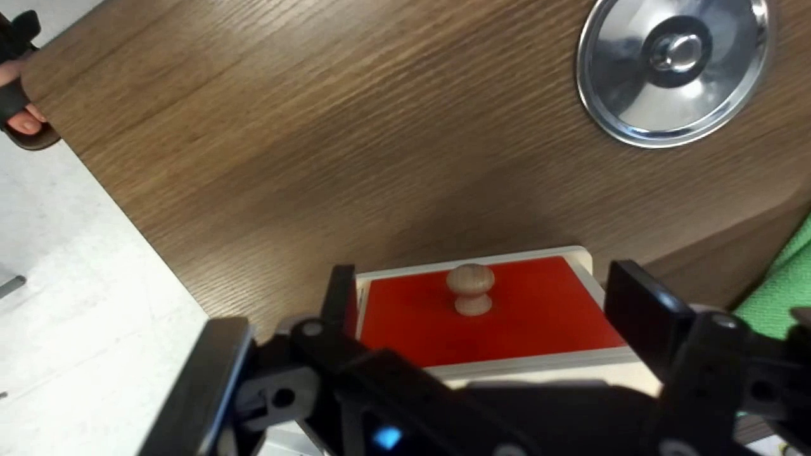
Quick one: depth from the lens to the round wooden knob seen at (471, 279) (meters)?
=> 0.223 m
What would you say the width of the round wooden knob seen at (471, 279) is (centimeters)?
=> 1.9 cm
